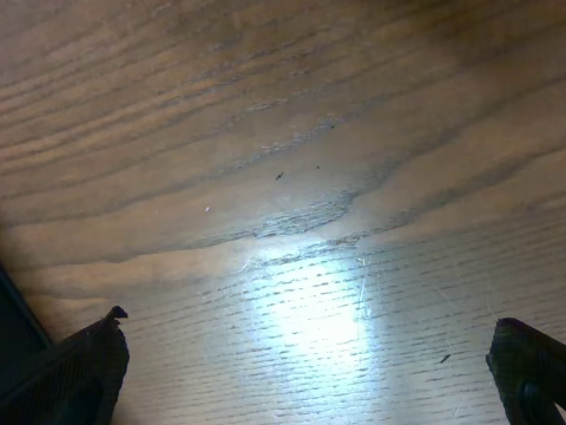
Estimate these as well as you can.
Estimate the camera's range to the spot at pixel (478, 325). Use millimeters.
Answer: ~172 mm
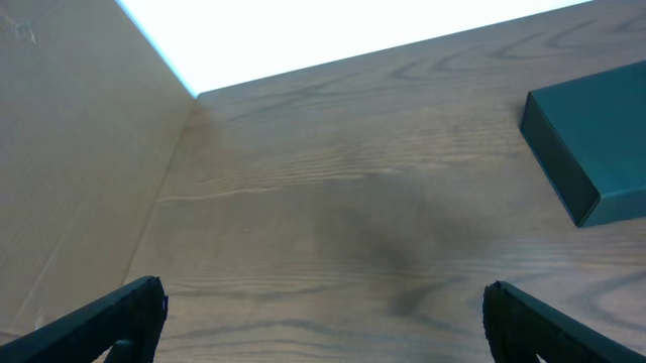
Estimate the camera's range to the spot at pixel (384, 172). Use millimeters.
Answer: ~557 mm
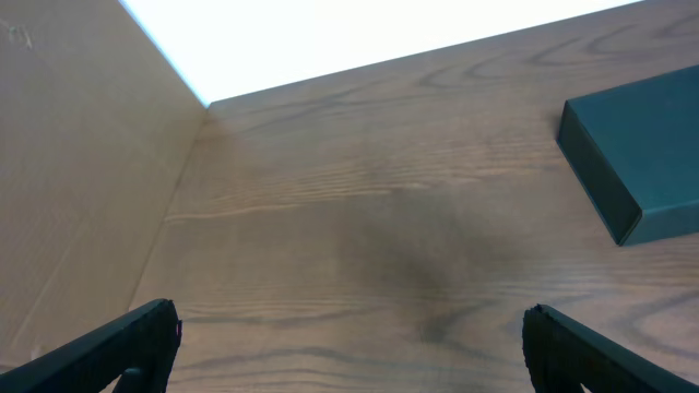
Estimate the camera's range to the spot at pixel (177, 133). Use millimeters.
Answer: ~765 mm
